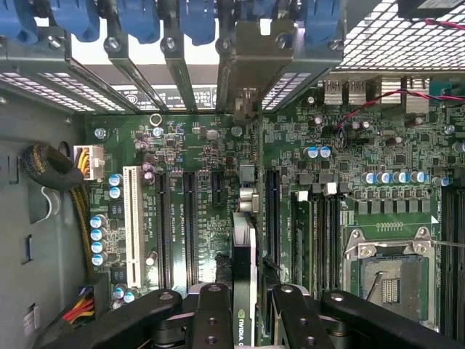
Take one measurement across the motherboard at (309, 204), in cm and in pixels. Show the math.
Physical size ≈ 28.2 cm
Opposite edges: (90, 189), (453, 214)
Apparent size = sqrt((453 - 90)^2 + (214 - 189)^2) = 364 px
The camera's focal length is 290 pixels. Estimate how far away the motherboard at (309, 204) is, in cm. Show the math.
Depth = focal length * physical size / apparent size = 290 * 28.2 / 364 = 22.5 cm
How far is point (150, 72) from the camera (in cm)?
12.3
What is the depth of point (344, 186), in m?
0.202
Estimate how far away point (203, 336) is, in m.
0.076
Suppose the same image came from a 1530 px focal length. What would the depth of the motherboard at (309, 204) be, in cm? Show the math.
Depth = focal length * physical size / apparent size = 1530 * 28.2 / 364 = 118.5 cm
